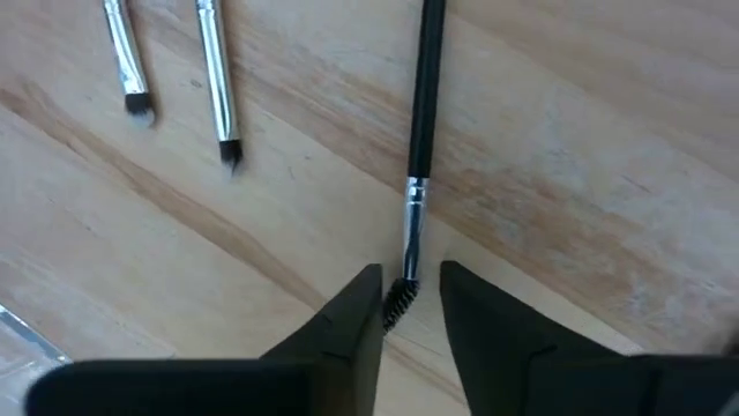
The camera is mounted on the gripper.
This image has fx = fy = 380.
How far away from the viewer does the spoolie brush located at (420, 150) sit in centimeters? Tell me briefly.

About 8.4 cm from the camera.

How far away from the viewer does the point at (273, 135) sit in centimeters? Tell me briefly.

About 8.9 cm from the camera.

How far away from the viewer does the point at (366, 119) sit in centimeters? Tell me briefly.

About 8.5 cm from the camera.

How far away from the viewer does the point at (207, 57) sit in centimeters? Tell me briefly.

About 8.4 cm from the camera.

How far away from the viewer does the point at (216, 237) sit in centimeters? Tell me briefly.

About 10.0 cm from the camera.

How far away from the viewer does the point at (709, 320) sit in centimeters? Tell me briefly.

About 9.0 cm from the camera.

